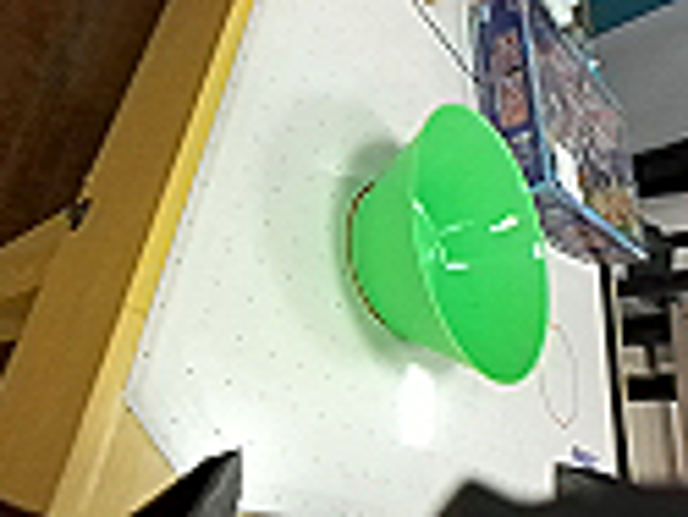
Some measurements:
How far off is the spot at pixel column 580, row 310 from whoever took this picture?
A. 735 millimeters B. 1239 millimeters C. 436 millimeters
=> A
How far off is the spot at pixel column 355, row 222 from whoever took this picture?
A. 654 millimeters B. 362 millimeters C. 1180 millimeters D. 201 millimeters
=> B
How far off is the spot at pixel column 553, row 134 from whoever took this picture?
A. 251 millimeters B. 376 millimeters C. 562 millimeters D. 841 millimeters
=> C
